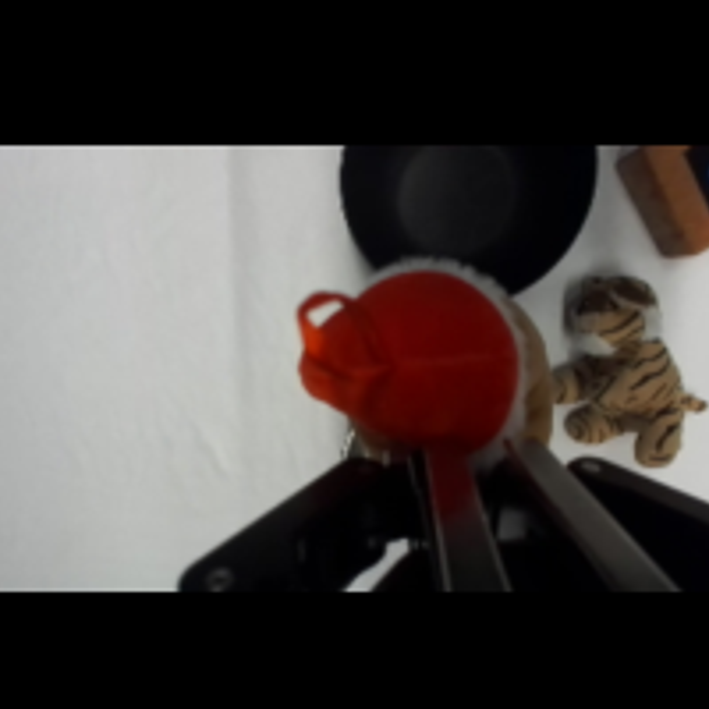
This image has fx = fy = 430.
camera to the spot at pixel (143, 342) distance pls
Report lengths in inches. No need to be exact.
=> 16in.
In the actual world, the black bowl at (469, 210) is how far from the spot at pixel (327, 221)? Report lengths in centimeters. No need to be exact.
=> 12cm.
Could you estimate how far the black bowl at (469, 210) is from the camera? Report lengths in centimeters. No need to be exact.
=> 36cm.
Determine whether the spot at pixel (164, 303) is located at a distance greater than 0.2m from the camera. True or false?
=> True.
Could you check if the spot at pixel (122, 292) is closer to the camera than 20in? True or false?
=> True.
